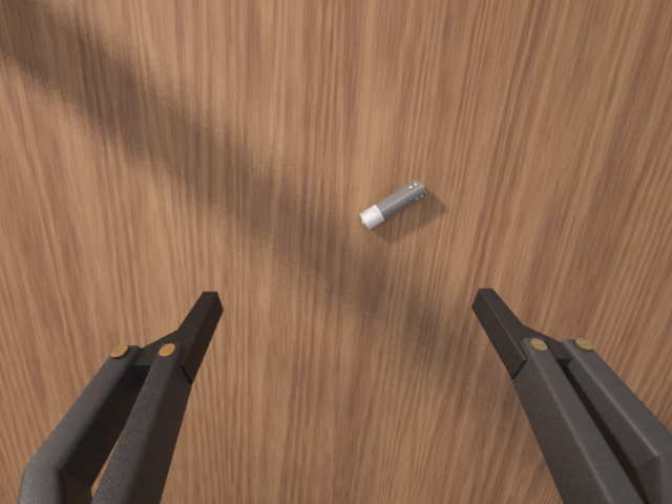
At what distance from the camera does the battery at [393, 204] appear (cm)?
20.5 centimeters

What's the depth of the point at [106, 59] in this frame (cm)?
19.1 centimeters

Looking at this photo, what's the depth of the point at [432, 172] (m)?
0.213 meters

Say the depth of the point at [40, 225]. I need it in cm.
22.0 centimeters

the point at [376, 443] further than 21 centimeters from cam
yes

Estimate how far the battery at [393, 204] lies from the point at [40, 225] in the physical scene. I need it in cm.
27.9 centimeters

